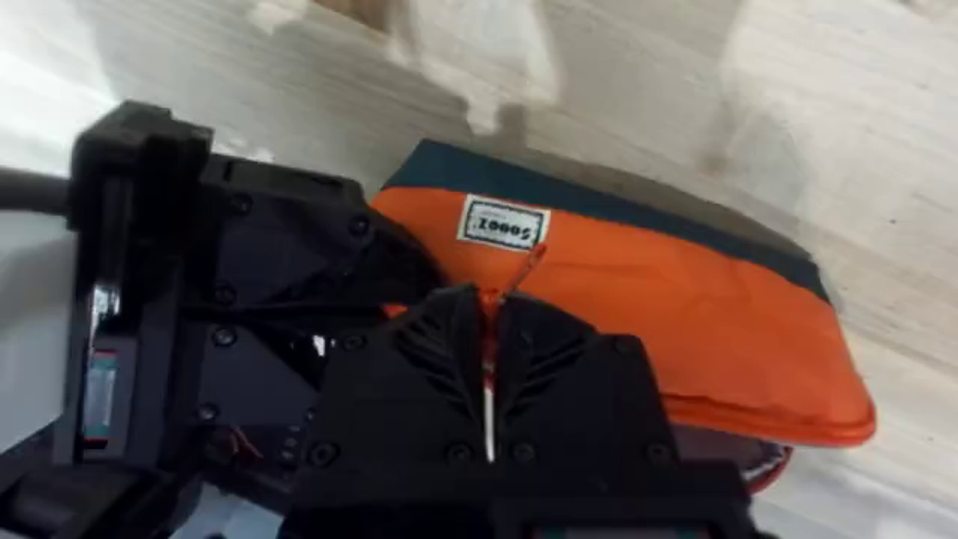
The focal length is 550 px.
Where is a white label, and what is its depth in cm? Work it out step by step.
Pixel: (499, 225)
Opposite edges: (461, 216), (545, 232)
Apparent size = sqrt((545 - 461)^2 + (232 - 216)^2) = 86 px
Actual size ≈ 3.7 cm
Depth = focal length * actual size / apparent size = 550 * 3.7 / 86 = 23.7 cm
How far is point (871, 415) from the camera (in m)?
0.209
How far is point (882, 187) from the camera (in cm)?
24.0
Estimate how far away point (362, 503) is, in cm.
11.4
